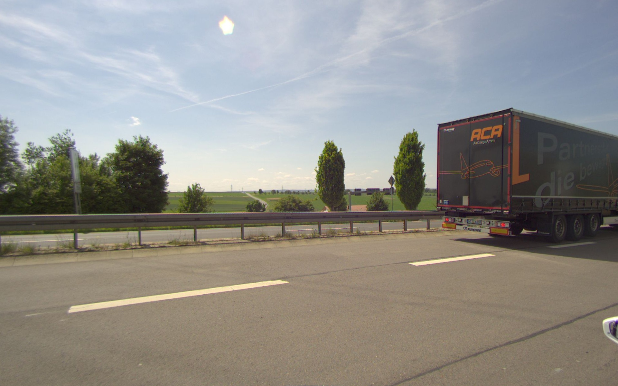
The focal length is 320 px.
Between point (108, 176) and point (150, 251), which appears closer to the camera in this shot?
point (150, 251)

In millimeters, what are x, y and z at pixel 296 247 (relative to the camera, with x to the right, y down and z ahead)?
(-398, 1385, 8816)

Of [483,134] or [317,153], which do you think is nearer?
[483,134]

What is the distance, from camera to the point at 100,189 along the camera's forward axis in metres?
31.4

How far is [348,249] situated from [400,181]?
28297mm

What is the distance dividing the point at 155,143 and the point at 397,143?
28636mm

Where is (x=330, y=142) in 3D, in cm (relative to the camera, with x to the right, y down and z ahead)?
(181, -496, 3086)

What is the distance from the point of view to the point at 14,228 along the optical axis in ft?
21.6

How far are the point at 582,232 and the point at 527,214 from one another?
3.38 m

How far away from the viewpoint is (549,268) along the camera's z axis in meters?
6.59

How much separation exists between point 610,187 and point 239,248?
14.8 metres

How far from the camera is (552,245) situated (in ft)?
31.7

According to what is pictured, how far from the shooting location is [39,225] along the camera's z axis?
6.78 m

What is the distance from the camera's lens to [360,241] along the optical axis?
976 centimetres

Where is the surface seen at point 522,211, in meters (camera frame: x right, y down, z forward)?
(6.58, 0.49, 9.87)

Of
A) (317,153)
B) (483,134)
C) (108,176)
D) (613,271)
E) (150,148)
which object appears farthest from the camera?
(150,148)

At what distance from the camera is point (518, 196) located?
31.1 ft

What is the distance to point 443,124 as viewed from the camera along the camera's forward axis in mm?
10983

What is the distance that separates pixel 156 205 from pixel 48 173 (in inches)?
433

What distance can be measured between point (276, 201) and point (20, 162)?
2901 centimetres

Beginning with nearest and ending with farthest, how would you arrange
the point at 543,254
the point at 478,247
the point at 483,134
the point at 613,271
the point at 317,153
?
the point at 613,271 → the point at 543,254 → the point at 478,247 → the point at 483,134 → the point at 317,153

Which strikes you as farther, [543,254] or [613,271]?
[543,254]

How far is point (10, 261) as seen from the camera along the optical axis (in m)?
6.15
